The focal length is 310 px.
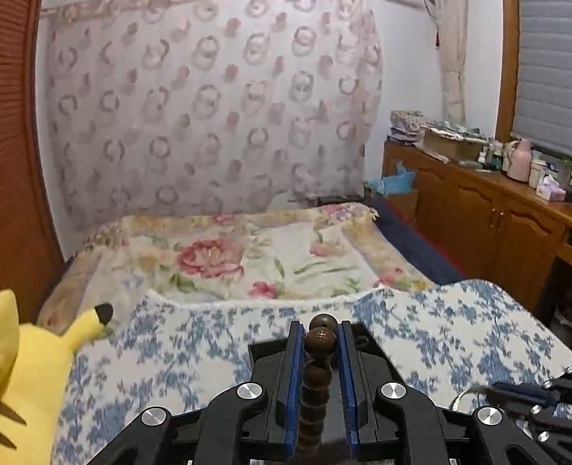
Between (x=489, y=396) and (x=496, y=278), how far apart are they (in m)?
1.487

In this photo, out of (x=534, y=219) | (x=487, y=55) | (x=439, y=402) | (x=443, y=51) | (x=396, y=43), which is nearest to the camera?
(x=439, y=402)

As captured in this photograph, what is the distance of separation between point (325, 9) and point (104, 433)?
232.0 cm

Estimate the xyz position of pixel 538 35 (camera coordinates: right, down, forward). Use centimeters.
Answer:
(148.7, -127.6, 115.0)

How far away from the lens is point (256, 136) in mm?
2011

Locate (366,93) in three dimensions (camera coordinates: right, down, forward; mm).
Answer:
(544, -1002, 2023)

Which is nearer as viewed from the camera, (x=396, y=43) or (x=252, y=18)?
(x=252, y=18)

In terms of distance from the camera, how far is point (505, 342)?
342mm

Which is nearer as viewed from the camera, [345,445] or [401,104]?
[345,445]

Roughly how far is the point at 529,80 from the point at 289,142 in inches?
65.80

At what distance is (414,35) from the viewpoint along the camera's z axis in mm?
1921

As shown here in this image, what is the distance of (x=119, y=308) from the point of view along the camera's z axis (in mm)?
793

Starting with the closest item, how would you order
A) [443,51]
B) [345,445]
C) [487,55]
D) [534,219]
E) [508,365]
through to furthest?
[345,445]
[508,365]
[534,219]
[487,55]
[443,51]

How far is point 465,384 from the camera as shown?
0.291 metres

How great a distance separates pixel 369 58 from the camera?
6.315 feet

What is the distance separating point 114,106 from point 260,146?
40.77 inches

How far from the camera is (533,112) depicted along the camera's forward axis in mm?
1365

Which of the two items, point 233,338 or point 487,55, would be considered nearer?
point 233,338

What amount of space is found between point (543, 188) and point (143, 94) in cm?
230.7

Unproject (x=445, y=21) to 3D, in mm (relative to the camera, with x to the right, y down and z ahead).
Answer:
(1072, -1542, 1640)

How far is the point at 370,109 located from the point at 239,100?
92.5 cm

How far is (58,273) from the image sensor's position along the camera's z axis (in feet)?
3.290

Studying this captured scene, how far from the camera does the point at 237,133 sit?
77.81 inches
